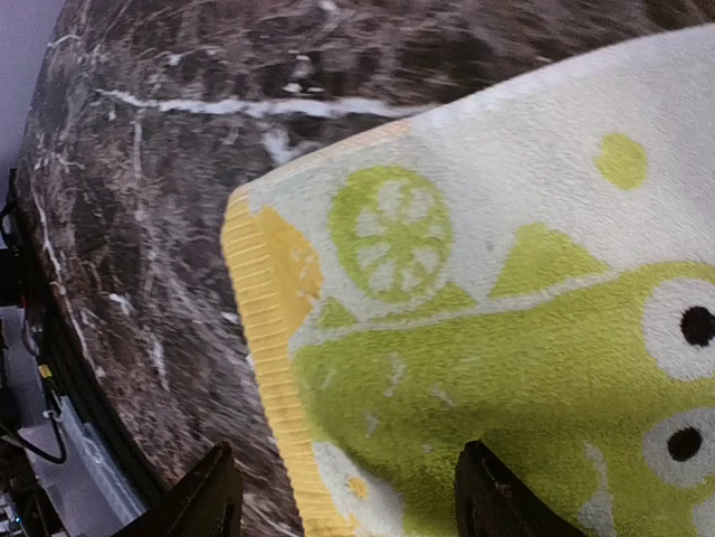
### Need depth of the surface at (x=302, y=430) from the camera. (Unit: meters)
0.120 m.

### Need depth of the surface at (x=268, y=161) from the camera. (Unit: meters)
0.130 m.

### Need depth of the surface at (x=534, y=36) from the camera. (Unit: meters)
0.082 m.

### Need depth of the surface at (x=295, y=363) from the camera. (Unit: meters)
0.118 m.

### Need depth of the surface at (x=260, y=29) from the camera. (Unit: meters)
0.130 m.

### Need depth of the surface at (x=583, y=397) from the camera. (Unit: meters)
0.073 m.

